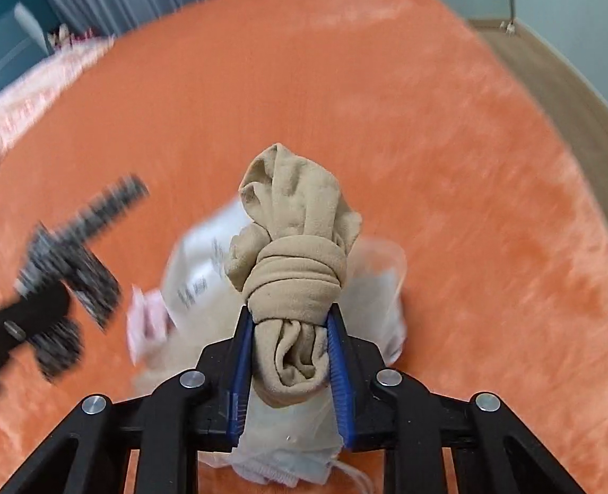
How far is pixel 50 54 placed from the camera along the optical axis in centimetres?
129.8

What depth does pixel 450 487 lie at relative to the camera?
120 millimetres

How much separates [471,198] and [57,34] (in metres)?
2.585

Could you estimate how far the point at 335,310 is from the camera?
0.112 meters

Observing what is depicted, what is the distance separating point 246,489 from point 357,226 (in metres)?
0.176

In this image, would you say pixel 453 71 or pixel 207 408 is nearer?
pixel 207 408

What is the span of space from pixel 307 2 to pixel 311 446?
886 millimetres

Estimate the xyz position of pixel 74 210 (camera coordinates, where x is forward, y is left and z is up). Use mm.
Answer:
(405, 343, 52)

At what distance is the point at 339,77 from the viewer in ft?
1.317

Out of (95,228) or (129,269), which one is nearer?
(95,228)

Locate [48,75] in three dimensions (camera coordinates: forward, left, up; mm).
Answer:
(1035, 1194, 800)

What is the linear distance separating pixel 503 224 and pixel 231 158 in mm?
286

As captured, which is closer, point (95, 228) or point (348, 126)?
point (95, 228)

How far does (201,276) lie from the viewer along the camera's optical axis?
0.712ft

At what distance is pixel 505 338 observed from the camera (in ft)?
0.590

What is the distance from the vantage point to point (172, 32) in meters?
0.888

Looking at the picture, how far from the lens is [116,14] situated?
1.491m
